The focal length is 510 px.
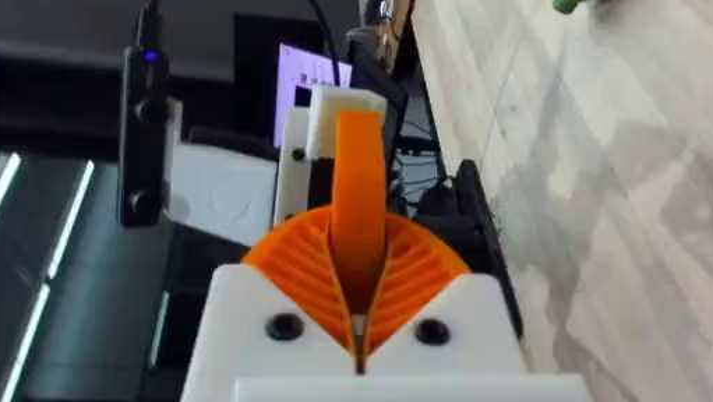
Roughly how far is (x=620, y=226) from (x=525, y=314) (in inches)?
5.03

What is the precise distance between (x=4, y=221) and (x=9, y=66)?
0.963 meters

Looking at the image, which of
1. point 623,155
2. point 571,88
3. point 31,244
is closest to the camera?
point 623,155

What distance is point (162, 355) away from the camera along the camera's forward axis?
3030mm

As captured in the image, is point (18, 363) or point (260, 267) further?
point (18, 363)

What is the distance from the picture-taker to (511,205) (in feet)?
1.426

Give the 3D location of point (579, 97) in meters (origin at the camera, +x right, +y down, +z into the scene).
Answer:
(0.149, -0.070, 0.343)

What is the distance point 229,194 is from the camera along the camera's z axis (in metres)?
0.336

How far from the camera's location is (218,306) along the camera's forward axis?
116 mm

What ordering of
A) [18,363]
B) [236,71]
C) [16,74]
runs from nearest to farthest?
[236,71] → [18,363] → [16,74]

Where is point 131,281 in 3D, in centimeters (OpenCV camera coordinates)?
(-135.3, 48.3, 306.2)

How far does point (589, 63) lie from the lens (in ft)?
1.099

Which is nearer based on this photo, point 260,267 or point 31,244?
point 260,267

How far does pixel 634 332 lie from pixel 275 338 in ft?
0.788

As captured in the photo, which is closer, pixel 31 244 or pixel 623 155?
pixel 623 155

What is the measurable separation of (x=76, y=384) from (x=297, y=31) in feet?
7.217

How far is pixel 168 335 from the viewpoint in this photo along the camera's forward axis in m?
3.094

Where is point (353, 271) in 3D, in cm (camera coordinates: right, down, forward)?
(-0.1, 2.0, 14.7)

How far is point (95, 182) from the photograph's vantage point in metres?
3.304

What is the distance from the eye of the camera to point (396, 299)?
0.129 meters

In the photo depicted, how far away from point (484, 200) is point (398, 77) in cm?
108.4

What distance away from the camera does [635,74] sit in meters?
0.290

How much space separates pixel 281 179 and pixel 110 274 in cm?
313.0
